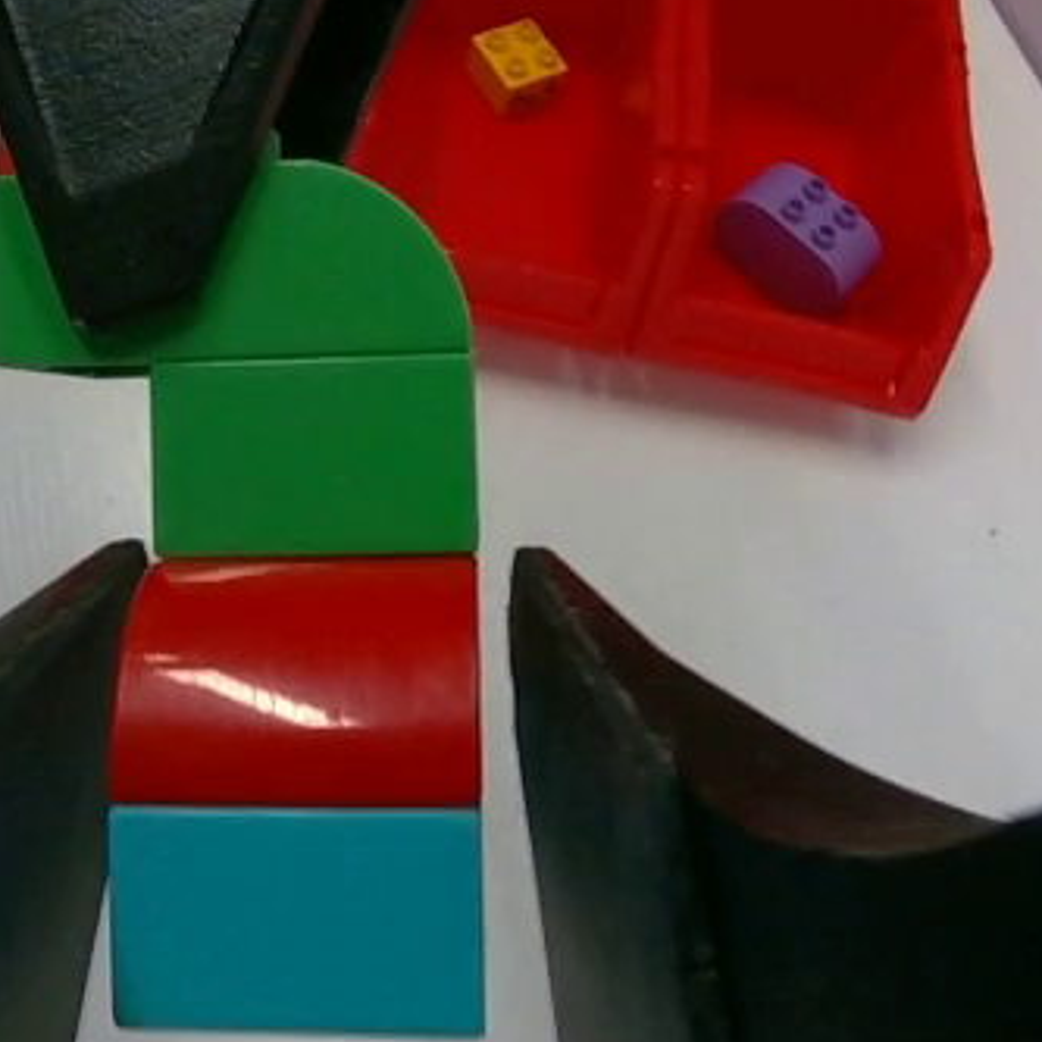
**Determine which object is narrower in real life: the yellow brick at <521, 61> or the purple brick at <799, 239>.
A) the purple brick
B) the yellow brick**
B

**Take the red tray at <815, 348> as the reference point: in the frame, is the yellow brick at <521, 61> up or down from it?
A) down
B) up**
B

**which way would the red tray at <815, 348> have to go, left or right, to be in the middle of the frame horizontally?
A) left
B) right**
A

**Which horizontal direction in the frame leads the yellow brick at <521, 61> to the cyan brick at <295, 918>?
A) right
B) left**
B

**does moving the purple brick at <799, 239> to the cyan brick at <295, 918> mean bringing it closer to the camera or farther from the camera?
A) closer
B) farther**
A

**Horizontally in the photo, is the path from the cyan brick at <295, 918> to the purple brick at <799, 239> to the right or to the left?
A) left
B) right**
B

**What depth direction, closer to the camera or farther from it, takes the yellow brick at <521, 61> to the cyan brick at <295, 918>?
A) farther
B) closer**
B

